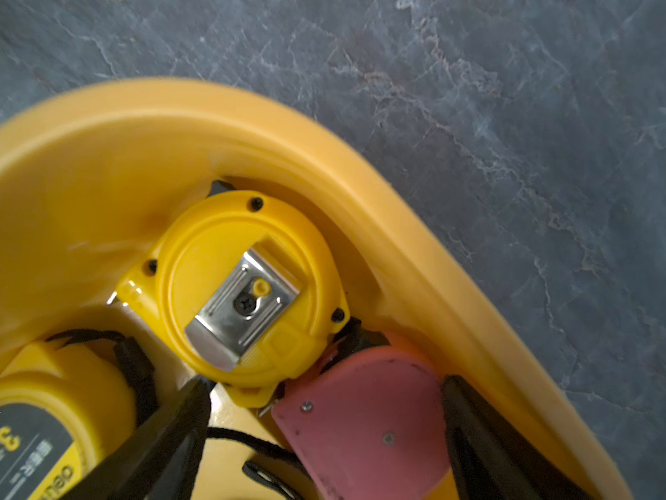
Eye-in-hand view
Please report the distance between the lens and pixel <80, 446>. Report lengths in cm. 8.5 cm.
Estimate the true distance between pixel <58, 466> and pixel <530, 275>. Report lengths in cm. 18.2 cm.
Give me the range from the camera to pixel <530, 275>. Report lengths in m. 0.124 m.
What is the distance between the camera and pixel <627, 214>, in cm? 12.3 cm.
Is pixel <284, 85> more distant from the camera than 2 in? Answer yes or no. Yes.
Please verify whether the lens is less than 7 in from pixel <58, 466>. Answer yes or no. Yes.
